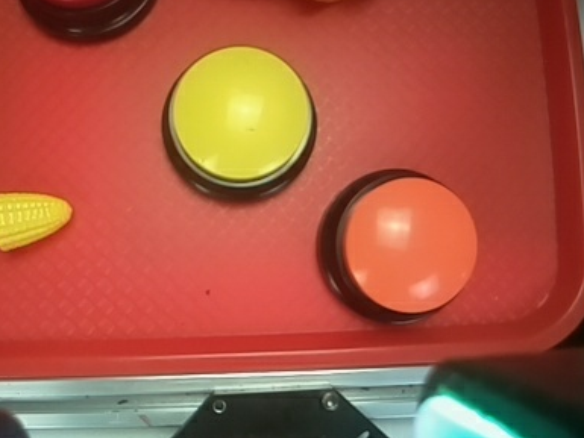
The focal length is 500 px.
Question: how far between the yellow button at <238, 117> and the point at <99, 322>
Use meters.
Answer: 0.140 meters

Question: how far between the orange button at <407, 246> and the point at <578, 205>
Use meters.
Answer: 0.118 meters

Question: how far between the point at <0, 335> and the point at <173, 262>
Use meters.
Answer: 0.110 meters

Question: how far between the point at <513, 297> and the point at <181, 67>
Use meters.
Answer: 0.240 meters

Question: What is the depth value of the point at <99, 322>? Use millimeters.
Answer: 275 millimeters

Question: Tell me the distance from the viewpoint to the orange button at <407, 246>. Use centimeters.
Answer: 26.6 centimeters

